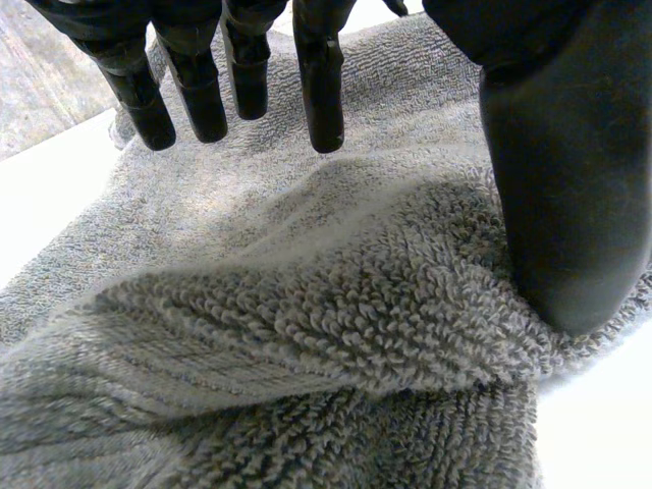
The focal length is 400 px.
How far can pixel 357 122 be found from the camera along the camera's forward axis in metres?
0.259

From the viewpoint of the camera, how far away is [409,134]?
23.6 centimetres

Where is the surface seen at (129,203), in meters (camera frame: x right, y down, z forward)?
(-0.116, -0.026, 0.233)

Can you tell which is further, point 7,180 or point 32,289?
point 7,180

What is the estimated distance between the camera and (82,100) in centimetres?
62.2

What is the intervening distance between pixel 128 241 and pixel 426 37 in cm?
21.8

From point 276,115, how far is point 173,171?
0.250 feet

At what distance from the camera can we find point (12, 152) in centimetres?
58.0

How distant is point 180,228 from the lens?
221 millimetres

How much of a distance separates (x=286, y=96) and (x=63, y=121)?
1.753 ft

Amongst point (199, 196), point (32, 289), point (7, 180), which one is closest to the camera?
point (32, 289)

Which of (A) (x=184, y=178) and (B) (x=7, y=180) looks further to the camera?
(B) (x=7, y=180)

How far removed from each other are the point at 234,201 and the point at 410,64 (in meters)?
0.142

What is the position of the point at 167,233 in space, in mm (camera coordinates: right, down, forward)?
(-87, -8, 218)

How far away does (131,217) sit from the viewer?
22.5 cm

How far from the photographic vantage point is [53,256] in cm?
19.8

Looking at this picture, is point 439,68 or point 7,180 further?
point 7,180

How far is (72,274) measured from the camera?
19.2 cm

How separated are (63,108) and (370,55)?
565mm

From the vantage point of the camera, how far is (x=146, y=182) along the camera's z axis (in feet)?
0.814

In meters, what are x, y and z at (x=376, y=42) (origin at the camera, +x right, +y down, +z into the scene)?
(0.032, -0.133, 0.257)

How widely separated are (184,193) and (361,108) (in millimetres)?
125

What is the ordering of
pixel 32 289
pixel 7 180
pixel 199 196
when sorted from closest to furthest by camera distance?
1. pixel 32 289
2. pixel 199 196
3. pixel 7 180
